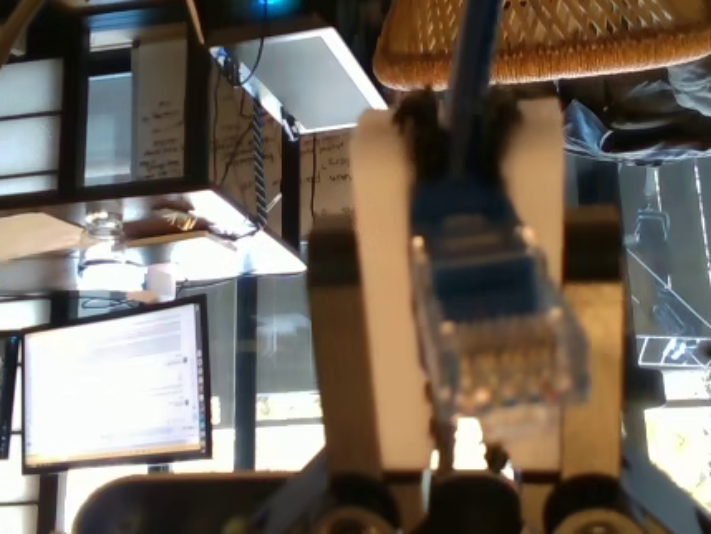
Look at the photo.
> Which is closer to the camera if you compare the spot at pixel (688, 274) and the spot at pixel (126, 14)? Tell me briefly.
The spot at pixel (126, 14), I think.
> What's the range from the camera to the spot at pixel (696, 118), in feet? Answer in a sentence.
I'd estimate 6.7 ft.
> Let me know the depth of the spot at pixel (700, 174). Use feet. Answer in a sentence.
The camera is 10.6 ft from the spot at pixel (700, 174).
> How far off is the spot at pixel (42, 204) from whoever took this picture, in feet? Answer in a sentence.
It's 6.1 ft away.
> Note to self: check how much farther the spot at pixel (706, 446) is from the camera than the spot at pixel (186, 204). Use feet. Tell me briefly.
4.0 ft.
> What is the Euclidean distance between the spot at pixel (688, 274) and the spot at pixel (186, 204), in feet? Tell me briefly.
Roughly 6.3 ft in a straight line.
